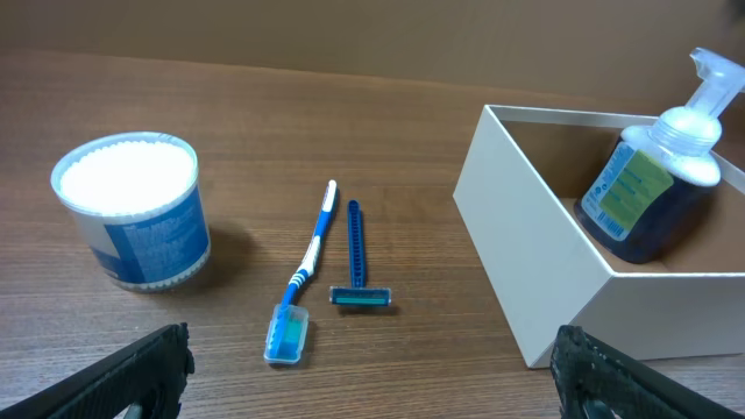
If the end effector travels 10 cm straight along where it's pointed, does it stop short of the bottle? Answer yes or no.
yes
How far should the hand move laterally to line up with the bottle? (in centimetres) No need to be exact.
23 cm right
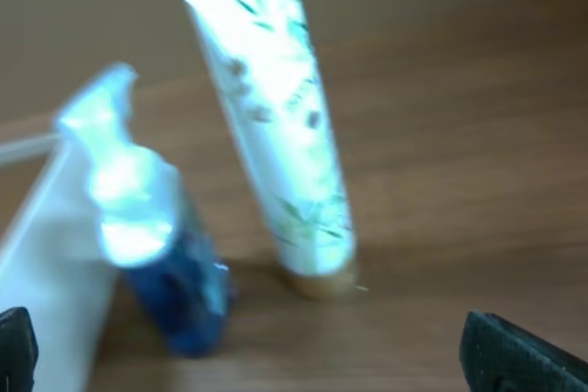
If the end effector travels 20 cm straight along where it's pointed, does it stop short of the bottle @ 156,243? Answer yes or no.
no
How far should the hand move laterally to line up with the bottle @ 156,243? (in centimetres) No need to be exact.
5 cm left
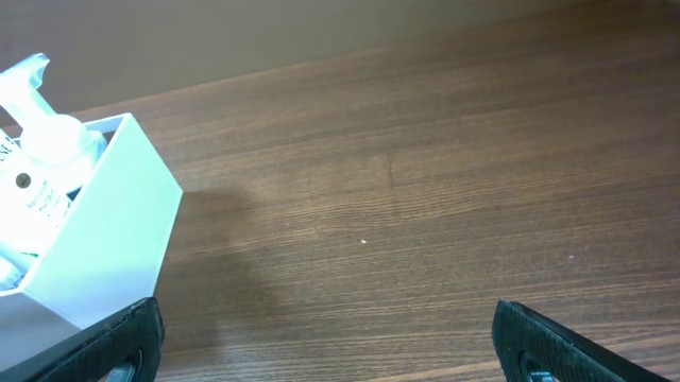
If the end effector travels 8 cm straight along where it's pointed, does it stop short of the bottle @ 62,146? Answer yes or no.
yes
How far should the hand move laterally to line up with the bottle @ 62,146? (in centimetres) No need to be exact.
21 cm left
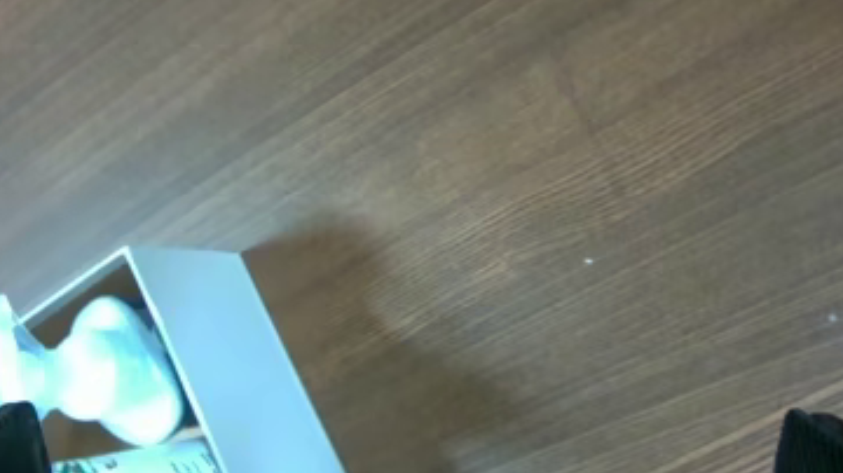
If the end effector travels 8 cm straight along where it's pointed, does it stop short of the bottle @ 101,378? Answer yes or no.
yes
How far should the hand move laterally to line up with the bottle @ 101,378? (in centimetres) No need to be exact.
15 cm left
